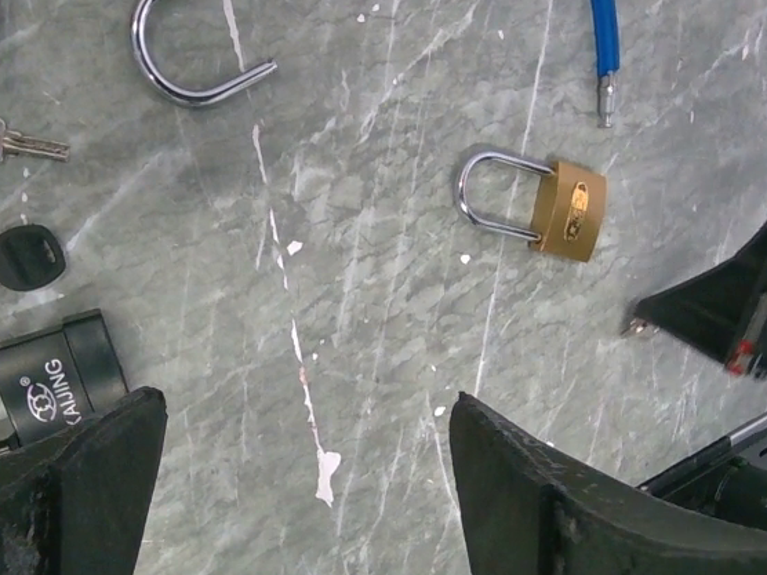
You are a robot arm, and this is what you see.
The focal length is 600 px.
Prompt: The camera is staying still. Which way should the brass padlock move so it's centred from side to side in the photo? Format: JSON
Response: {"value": "left"}

Prompt: Based on the photo, is the brass padlock too wide to grip with fingers that open to 3 cm? Format: JSON
Response: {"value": true}

